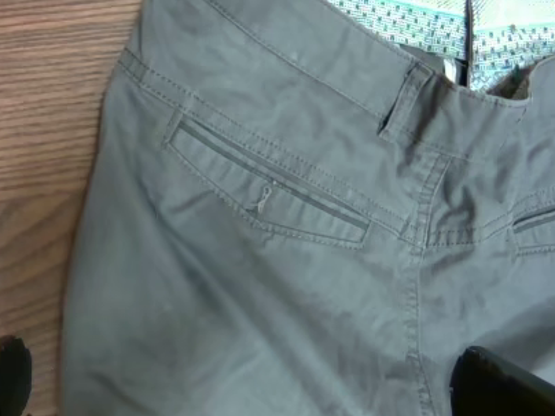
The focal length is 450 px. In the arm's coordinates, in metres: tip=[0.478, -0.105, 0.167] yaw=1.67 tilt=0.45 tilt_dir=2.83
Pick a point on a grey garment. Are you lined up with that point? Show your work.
Grey garment: pixel (357, 217)
Where the gripper would land: (188, 247)
Error right in the image: about 0.106 m
Error up in the image: about 0.018 m
Image right, in the arm's axes = (cos(yaw), sin(yaw)) = (cos(1.67), sin(1.67)) = (-0.099, 0.995)
Image up, in the arm's axes = (-sin(yaw), cos(yaw)) = (-0.995, -0.099)
Move = error right * image right + error up * image up = 0.106 * (-0.099, 0.995) + 0.018 * (-0.995, -0.099) = (-0.028, 0.104) m
New position = tip + move = (0.478, -0.105) + (-0.028, 0.104) = (0.450, -0.001) m
Length of the move = sqrt((-0.028)^2 + 0.104^2) = 0.108 m
Lined up (within 0.02 m)? 0.108 >= 0.02, so no
